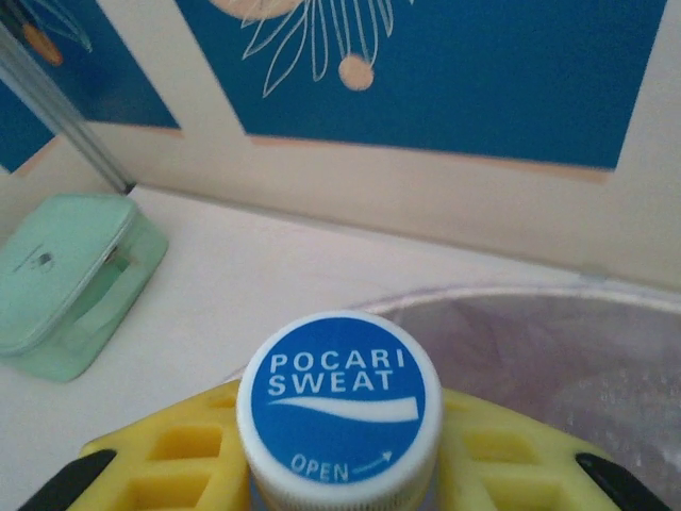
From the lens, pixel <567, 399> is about 37.1 centimetres away.
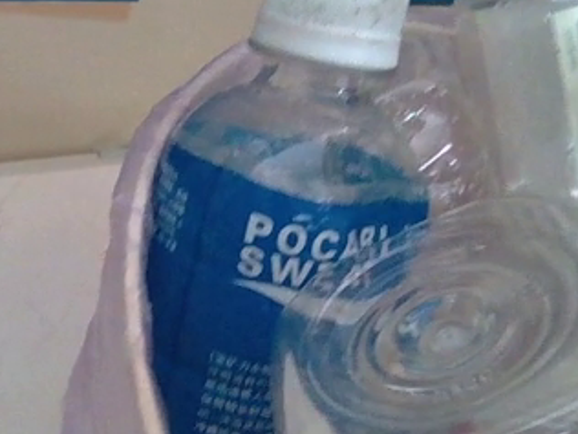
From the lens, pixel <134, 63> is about 54.4 centimetres away.
